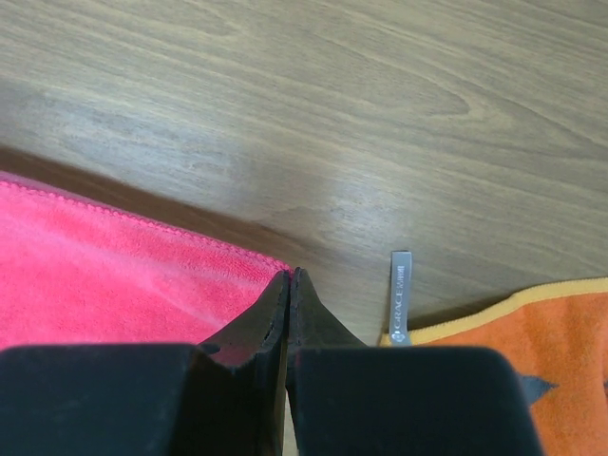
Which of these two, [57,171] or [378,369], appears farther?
[57,171]

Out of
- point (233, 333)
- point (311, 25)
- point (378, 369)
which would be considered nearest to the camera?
point (378, 369)

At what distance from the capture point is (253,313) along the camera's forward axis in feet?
0.321

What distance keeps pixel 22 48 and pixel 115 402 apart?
0.917 feet

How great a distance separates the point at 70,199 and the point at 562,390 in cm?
32.7

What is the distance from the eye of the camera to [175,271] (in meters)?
0.228

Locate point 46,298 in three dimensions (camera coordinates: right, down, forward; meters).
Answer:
(-0.166, 0.043, 0.237)

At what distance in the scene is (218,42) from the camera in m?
0.225

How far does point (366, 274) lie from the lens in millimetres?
239

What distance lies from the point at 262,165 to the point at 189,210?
0.054m

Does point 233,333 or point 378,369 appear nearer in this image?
point 378,369

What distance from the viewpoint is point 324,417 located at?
30 mm

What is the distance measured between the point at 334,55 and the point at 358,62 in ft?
0.049

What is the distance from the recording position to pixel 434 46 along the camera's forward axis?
0.736ft

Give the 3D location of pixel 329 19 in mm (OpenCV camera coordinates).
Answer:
(14, -126, 223)

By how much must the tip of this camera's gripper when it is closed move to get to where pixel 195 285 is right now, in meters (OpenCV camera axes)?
(-0.063, 0.014, 0.081)

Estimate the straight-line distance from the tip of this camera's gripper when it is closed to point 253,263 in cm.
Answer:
8.2

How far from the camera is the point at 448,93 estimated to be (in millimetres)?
227

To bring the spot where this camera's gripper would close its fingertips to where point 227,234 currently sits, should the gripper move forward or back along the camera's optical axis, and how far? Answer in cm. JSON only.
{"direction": "forward", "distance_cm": 8.8}

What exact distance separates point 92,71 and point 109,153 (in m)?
0.050

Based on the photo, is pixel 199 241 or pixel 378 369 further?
pixel 199 241

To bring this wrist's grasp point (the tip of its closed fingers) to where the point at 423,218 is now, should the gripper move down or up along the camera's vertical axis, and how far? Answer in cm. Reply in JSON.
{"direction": "up", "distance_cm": 2.7}

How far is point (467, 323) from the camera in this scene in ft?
0.744

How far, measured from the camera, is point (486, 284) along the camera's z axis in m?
0.239

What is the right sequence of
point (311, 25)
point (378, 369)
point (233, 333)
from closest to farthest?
1. point (378, 369)
2. point (233, 333)
3. point (311, 25)

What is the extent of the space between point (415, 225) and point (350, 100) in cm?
8.7

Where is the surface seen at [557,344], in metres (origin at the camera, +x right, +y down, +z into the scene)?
(0.159, 0.072, 0.236)
